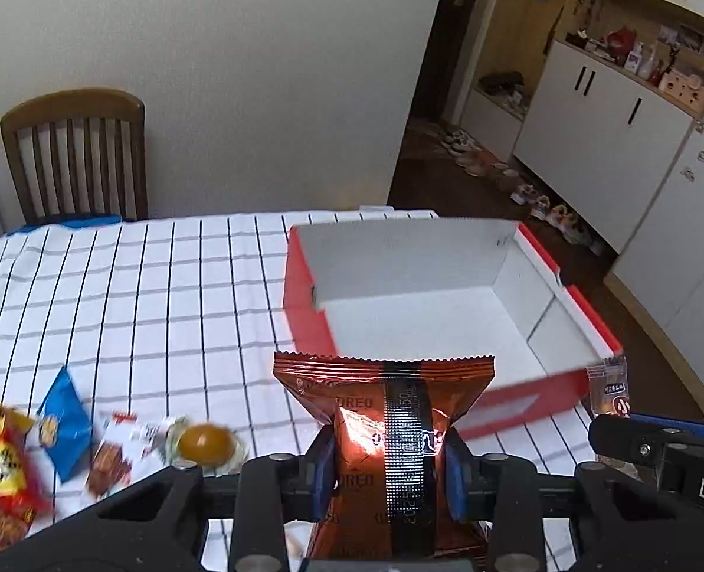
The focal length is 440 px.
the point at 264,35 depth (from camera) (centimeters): 100.8
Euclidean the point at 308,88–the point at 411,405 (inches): 46.8
